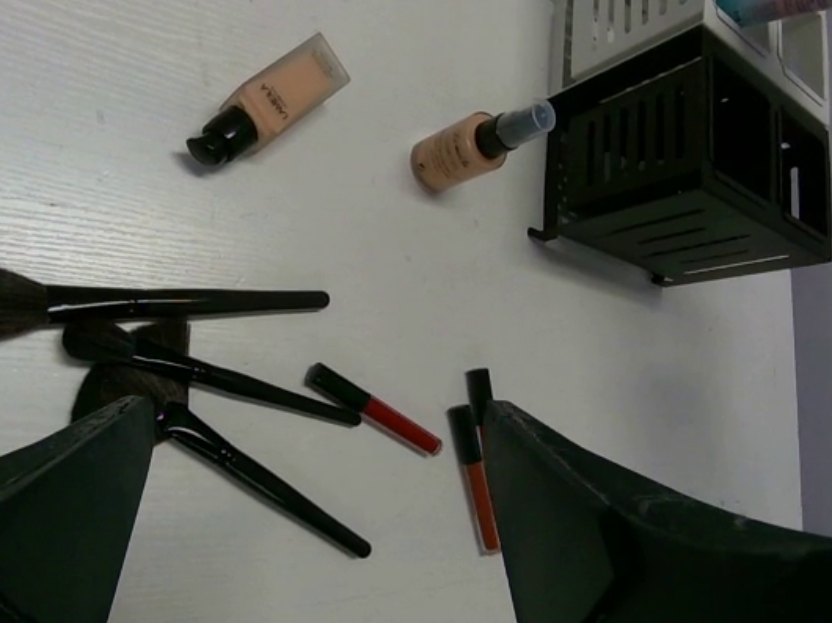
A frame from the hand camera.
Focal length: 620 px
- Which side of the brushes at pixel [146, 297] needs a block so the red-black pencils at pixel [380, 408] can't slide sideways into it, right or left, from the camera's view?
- Right
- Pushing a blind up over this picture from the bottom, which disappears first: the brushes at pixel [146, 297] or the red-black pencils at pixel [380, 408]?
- The red-black pencils
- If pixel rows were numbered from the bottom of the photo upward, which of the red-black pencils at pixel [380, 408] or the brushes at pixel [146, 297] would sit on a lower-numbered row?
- The red-black pencils
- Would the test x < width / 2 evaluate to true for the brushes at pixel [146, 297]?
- Yes
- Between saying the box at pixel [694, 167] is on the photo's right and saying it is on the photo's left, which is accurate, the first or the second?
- The first
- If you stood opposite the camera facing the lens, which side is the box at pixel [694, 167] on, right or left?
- Left
